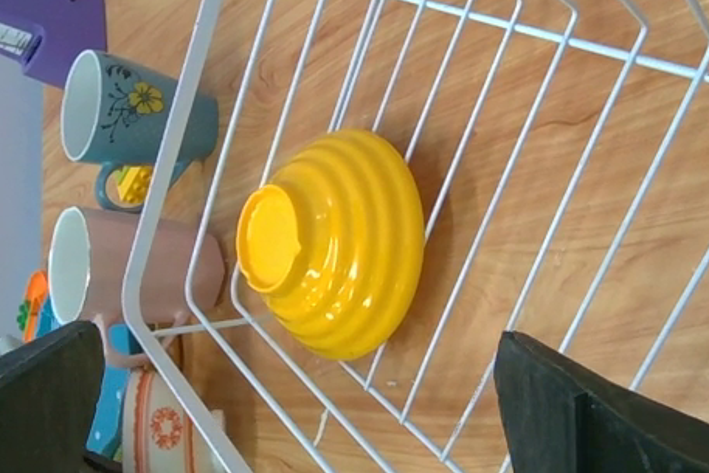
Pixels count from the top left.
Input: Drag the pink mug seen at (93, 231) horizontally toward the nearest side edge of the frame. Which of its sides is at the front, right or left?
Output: left
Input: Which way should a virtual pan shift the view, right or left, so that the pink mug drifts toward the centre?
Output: left
